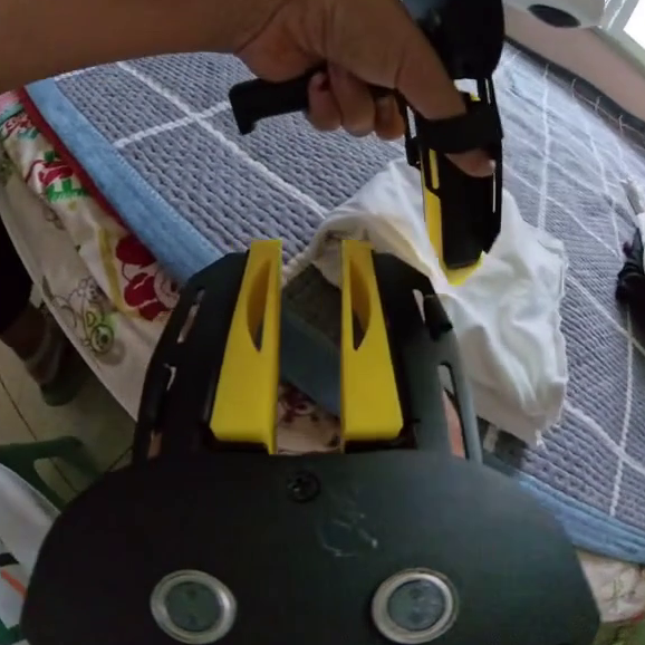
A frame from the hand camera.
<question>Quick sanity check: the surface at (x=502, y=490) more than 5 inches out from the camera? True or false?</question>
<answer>false</answer>
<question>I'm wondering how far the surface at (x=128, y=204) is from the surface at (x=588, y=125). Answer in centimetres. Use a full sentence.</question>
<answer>The actual distance between the surface at (x=588, y=125) and the surface at (x=128, y=204) is close to 122 centimetres.</answer>
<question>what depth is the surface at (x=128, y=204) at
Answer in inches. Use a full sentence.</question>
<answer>The camera sees the surface at (x=128, y=204) at a depth of 6 inches.</answer>
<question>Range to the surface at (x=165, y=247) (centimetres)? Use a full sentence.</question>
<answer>The camera is separated from the surface at (x=165, y=247) by 16 centimetres.</answer>
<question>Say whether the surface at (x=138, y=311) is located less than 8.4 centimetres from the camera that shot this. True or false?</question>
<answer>false</answer>
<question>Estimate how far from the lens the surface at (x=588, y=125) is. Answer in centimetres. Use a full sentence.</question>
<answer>The camera is separated from the surface at (x=588, y=125) by 64 centimetres.</answer>
